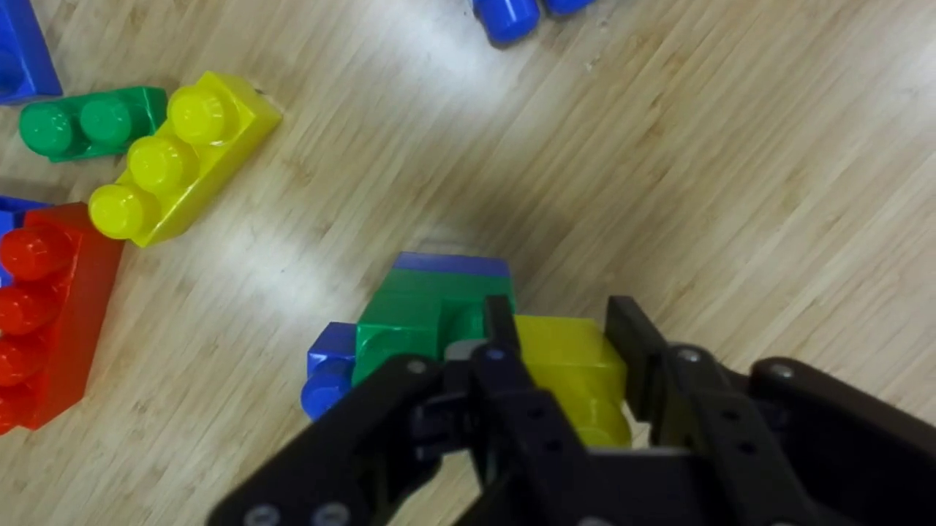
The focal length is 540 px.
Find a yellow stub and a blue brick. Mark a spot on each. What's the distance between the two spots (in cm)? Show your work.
Yellow stub: pixel (183, 161), depth ≈ 25.3 cm
Blue brick: pixel (492, 267), depth ≈ 28.6 cm
Difference across the image ≈ 15.5 cm
Depth difference = 28.6 - 25.3 = 3.3 cm
Distance = √(difference across the image² + depth difference²) = √(15.5² + 3.3²) = 15.8 cm
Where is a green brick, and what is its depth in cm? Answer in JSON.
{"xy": [85, 126], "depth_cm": 26.3}
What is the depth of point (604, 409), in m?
0.145
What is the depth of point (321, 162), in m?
0.300
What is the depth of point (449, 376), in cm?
12.6
